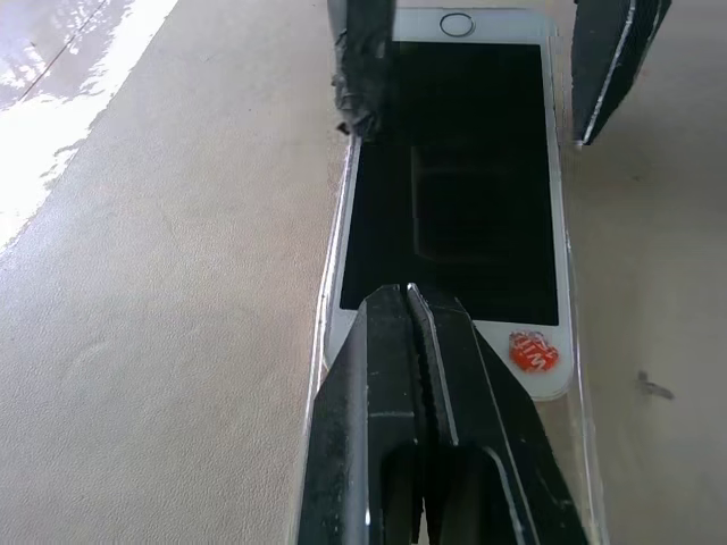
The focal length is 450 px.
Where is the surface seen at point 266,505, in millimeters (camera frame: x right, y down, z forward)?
(-19, 45, 86)

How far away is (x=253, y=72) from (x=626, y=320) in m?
0.139

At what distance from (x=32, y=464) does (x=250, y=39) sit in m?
0.150

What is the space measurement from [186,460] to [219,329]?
29 mm

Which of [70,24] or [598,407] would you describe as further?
[70,24]

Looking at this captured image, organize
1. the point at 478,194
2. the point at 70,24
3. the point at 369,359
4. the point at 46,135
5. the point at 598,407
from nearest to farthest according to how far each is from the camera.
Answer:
the point at 369,359 < the point at 598,407 < the point at 478,194 < the point at 46,135 < the point at 70,24

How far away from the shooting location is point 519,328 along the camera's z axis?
9.9 centimetres

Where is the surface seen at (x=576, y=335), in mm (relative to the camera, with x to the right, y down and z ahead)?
(49, 14, 103)

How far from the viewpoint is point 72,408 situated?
9.6cm

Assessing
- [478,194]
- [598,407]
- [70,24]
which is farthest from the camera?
[70,24]

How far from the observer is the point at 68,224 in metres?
0.121

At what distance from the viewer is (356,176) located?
0.118 metres

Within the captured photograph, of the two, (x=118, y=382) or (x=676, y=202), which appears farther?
(x=676, y=202)

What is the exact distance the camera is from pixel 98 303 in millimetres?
109

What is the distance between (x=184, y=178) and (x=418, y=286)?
0.253 ft

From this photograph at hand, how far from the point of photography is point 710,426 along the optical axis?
0.091 m

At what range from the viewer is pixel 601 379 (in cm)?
9.7

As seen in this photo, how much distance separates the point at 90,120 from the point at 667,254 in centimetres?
17.5

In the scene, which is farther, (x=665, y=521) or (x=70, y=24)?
(x=70, y=24)

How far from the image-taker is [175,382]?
99 mm

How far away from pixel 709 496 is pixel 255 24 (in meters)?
0.196

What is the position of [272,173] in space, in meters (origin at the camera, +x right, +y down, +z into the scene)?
(-0.027, -0.029, 0.130)

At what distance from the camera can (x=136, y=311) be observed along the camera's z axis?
0.108 meters
